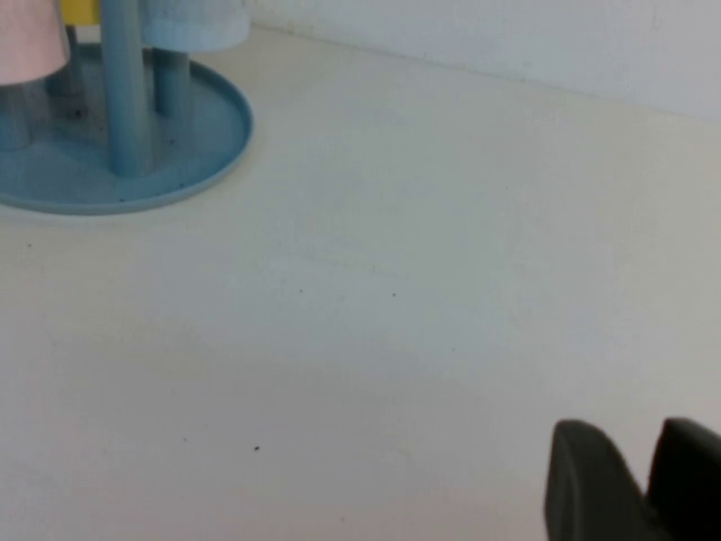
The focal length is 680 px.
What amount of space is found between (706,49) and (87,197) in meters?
0.441

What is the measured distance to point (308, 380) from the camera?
0.285m

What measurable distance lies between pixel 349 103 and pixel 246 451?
0.270 meters

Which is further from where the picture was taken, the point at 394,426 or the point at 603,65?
the point at 603,65

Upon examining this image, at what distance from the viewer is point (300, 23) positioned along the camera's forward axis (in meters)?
0.519

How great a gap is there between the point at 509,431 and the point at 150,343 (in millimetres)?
155

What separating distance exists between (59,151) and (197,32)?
0.099 m

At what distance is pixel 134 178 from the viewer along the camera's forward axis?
0.364m

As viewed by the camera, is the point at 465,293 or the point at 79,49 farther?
the point at 79,49

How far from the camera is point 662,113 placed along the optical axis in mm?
533

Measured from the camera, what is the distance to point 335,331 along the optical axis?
12.05 inches

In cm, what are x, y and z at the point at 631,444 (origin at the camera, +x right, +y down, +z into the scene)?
(12.2, 7.2, 29.7)

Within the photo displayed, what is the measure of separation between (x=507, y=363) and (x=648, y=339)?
0.084m

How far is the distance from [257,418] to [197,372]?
0.105 ft

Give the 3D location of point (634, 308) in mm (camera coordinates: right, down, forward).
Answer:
(150, 16, 362)

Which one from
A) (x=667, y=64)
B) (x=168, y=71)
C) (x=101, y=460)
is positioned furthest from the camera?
(x=667, y=64)

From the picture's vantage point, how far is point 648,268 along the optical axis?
0.388m

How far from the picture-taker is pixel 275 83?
17.75 inches

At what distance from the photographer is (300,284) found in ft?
1.059

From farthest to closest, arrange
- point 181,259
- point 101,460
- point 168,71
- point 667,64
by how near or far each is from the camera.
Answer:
point 667,64 → point 168,71 → point 181,259 → point 101,460

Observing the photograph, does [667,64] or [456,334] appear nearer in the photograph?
[456,334]

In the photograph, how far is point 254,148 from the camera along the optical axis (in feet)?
1.293

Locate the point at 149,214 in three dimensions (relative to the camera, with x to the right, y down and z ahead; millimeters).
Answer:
(-99, -31, 335)
